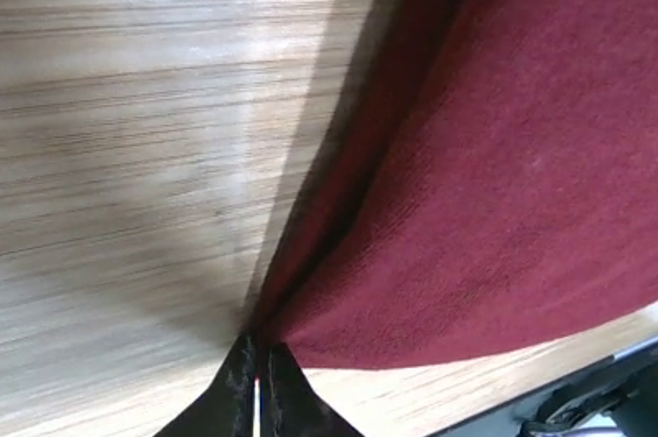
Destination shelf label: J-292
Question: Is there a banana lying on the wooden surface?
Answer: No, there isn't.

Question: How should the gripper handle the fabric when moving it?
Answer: Pinch it firmly at the gathered corner and lift slowly so it doesn't slip or snag.

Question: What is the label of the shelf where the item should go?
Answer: J-292

Question: left or right of the gripper, the maroon cloth at pixel (553, 147)? Format: JSON
Answer: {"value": "right"}

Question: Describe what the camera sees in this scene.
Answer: A dark red piece of fabric lies across a light wood-grain surface, with its narrow end at the dark gripper jaws at the bottom. Part of a dark object with a pale edge shows in the lower right corner.

